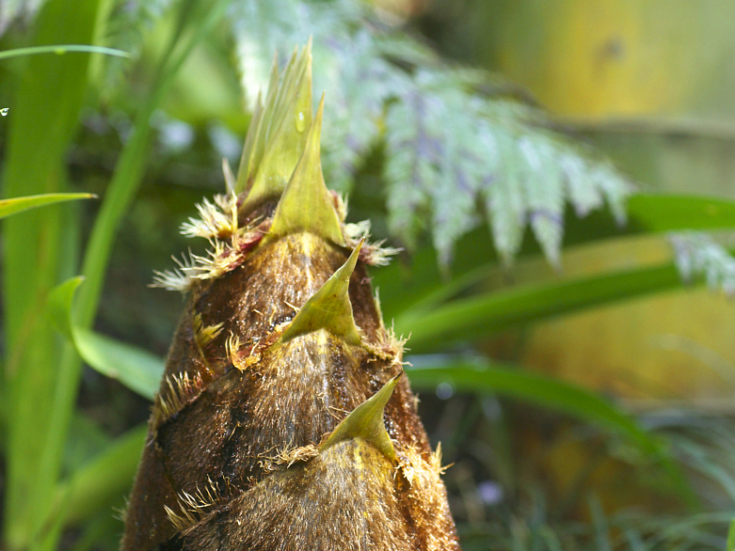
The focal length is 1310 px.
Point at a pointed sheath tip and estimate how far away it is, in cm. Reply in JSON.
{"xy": [278, 131], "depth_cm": 39.7}
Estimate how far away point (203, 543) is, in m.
0.380
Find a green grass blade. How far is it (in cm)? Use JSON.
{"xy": [42, 236], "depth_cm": 50.7}
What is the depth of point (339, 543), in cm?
37.2
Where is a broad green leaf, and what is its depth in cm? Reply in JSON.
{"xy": [537, 394], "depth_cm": 56.5}
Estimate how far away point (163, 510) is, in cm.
39.3
